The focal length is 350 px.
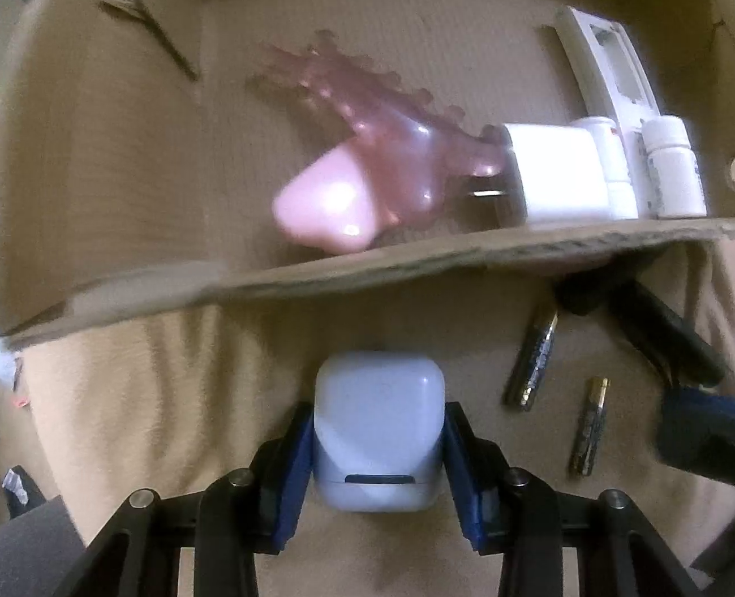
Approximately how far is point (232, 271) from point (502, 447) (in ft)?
0.39

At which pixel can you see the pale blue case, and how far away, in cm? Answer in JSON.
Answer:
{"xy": [379, 426], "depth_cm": 9.9}

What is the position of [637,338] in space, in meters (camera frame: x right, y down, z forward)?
(0.120, 0.016, 0.120)

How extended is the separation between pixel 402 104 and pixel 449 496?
0.490ft

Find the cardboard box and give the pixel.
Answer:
(494,257)

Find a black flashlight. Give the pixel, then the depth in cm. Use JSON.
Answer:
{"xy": [670, 331], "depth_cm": 11.6}

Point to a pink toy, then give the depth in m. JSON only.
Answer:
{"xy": [359, 183], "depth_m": 0.105}

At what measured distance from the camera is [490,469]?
7.5 cm

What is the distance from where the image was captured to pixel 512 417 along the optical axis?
0.379 feet

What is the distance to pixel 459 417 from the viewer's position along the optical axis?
0.10m

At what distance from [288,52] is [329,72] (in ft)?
0.07

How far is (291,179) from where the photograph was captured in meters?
0.12

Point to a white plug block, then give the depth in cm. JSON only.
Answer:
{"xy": [557, 176], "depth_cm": 10.7}

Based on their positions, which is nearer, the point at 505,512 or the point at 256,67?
the point at 505,512

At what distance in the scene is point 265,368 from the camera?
118 millimetres

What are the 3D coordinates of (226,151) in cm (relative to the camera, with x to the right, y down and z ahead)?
(-5.6, -5.9, 12.1)

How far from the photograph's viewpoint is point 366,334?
0.12m

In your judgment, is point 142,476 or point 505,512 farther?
point 142,476

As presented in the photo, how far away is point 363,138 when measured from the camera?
4.35 inches

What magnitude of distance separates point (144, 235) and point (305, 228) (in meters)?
0.05

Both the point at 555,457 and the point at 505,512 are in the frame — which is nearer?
the point at 505,512

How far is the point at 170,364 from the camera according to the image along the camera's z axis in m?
0.12

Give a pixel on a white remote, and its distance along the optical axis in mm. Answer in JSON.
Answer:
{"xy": [609, 63], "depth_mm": 114}
